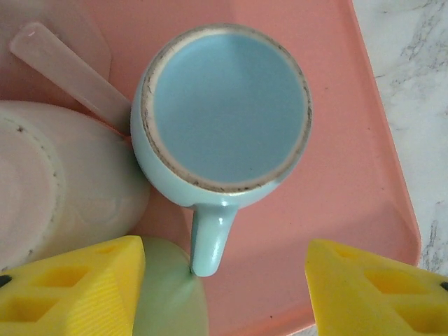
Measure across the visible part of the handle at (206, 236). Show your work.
Physical span ~ 1.5 cm
Edge pixels: (191, 232), (225, 243)
Span in the image = sqrt((225 - 191)**2 + (243 - 232)**2) = 36 px
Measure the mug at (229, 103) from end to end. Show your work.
Physical span ~ 6.6 cm
Edge pixels: (162, 194), (276, 42)
Span in the image = sqrt((276 - 162)**2 + (194 - 42)**2) = 190 px
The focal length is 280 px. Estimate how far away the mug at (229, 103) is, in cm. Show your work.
Distance = focal length * physical span / span in the image = 280 * 6.6 / 190 = 9.7 cm
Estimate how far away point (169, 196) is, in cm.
10.1
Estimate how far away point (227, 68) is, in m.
0.091
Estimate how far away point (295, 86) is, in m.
0.093
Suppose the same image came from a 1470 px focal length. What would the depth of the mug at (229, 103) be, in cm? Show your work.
Distance = focal length * physical span / span in the image = 1470 * 6.6 / 190 = 51.1 cm
